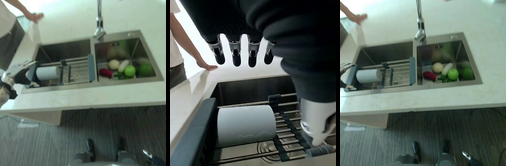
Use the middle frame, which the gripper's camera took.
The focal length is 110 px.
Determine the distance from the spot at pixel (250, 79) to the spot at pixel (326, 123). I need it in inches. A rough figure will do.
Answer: 15 in
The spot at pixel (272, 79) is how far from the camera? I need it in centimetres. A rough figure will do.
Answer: 45 cm
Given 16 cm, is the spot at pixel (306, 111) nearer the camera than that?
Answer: yes
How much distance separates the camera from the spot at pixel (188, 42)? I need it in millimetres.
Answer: 676 mm
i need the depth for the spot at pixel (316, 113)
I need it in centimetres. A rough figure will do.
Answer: 8 cm
